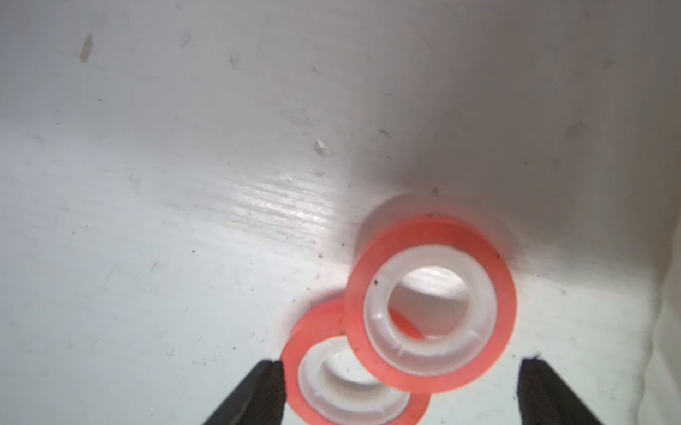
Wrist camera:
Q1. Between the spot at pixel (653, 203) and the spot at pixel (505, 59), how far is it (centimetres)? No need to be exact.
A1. About 6 cm.

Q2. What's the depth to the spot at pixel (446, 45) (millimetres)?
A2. 88 mm, roughly.

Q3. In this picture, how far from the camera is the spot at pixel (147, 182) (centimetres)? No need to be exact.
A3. 12 cm from the camera.

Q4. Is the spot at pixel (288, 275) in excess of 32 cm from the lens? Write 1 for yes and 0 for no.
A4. 0

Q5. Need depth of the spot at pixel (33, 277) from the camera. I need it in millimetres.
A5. Roughly 152 mm.

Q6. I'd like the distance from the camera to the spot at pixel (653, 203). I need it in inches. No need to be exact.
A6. That's 4 in.

